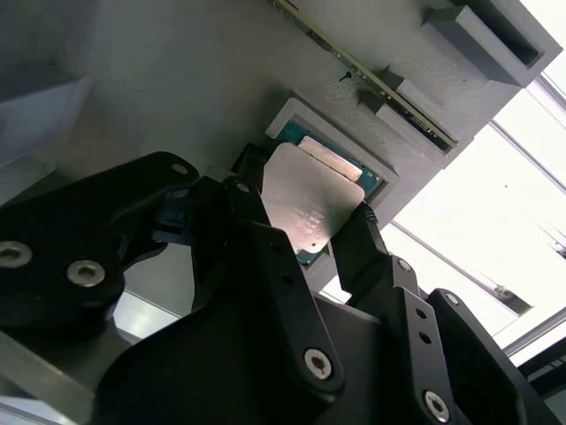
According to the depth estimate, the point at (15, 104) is 0.105 m from the camera.
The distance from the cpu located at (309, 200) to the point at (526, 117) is 0.102 m.
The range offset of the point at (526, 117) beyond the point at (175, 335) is 0.084 m.
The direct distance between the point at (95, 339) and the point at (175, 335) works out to 0.014 m.
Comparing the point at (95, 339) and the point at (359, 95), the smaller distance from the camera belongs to the point at (95, 339).
